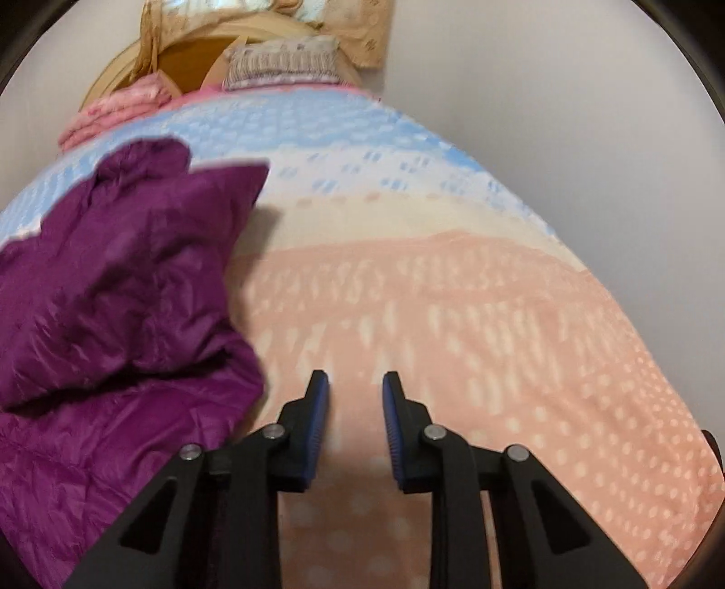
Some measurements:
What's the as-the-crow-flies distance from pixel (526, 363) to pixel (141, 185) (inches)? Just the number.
15.0

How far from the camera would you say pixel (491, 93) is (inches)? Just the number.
39.7

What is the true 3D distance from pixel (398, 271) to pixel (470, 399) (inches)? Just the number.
3.9

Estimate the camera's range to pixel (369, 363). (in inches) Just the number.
5.6

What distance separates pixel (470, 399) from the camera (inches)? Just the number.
5.2

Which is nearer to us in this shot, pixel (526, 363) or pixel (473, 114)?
pixel (526, 363)

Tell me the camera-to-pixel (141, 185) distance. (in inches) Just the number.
8.3

